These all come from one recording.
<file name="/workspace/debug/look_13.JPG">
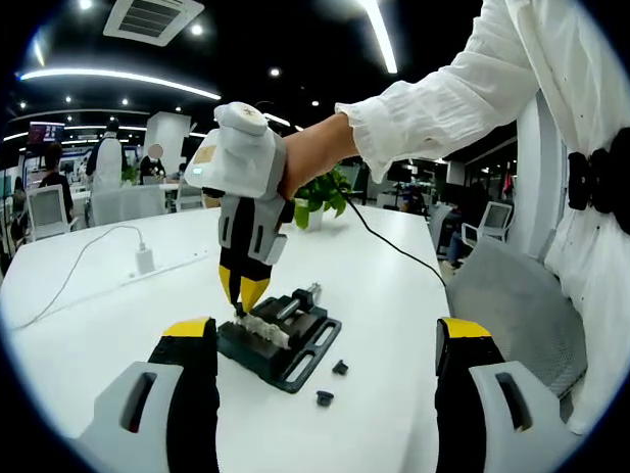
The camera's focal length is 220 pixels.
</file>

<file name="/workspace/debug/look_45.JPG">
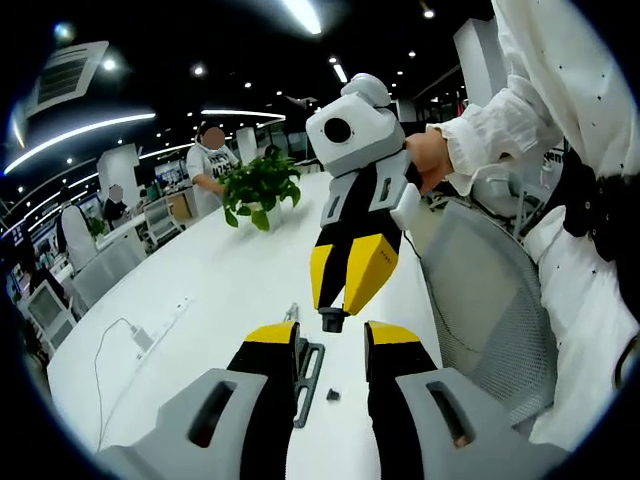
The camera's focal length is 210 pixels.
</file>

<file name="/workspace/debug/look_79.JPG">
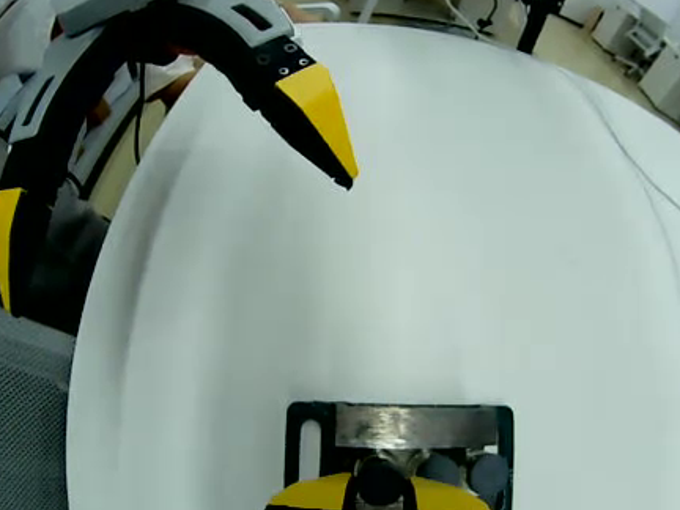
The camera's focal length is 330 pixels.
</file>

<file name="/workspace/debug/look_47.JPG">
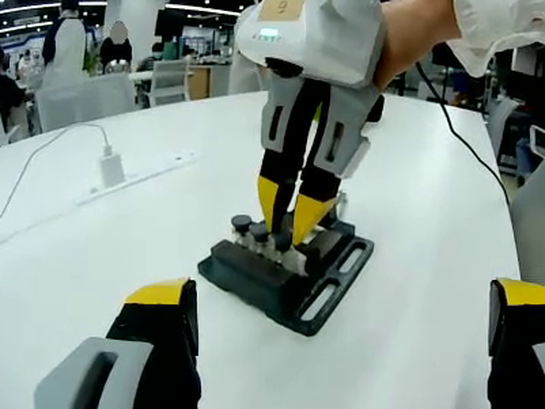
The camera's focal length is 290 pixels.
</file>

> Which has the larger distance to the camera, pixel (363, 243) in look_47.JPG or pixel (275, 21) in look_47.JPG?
pixel (363, 243) in look_47.JPG
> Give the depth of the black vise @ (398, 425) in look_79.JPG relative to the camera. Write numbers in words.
five inches
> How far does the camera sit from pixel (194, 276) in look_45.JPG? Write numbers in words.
twenty-three inches
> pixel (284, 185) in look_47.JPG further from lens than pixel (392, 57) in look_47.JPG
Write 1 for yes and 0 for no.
1
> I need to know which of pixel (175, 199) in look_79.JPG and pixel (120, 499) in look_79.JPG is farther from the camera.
pixel (175, 199) in look_79.JPG
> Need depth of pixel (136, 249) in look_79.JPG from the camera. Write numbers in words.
nine inches
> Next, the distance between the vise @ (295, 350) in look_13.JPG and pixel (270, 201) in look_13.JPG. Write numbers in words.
seven inches
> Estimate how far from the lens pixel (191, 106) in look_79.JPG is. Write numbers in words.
thirteen inches
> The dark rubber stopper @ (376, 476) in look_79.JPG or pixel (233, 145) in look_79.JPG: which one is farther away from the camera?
pixel (233, 145) in look_79.JPG
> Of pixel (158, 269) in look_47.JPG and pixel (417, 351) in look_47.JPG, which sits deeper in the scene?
pixel (158, 269) in look_47.JPG
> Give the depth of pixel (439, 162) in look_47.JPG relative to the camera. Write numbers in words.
twenty-three inches
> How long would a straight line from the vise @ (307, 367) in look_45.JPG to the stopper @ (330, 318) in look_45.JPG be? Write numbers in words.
nine inches
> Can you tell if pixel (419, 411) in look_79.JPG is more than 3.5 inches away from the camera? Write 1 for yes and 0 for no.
1
